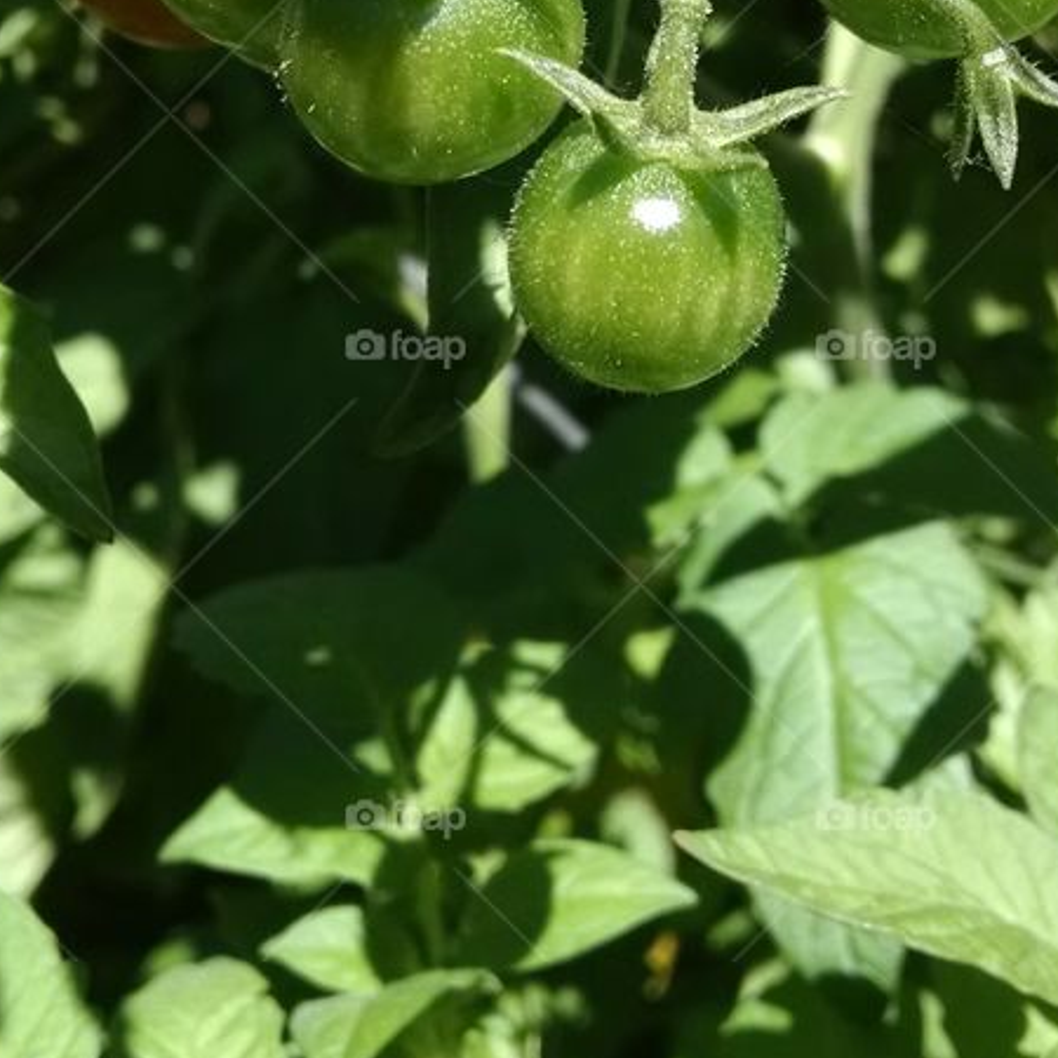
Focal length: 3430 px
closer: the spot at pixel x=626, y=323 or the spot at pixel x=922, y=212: the spot at pixel x=626, y=323
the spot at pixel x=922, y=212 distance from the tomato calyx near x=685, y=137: 19.3 cm
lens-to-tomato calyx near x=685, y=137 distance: 26.3 cm
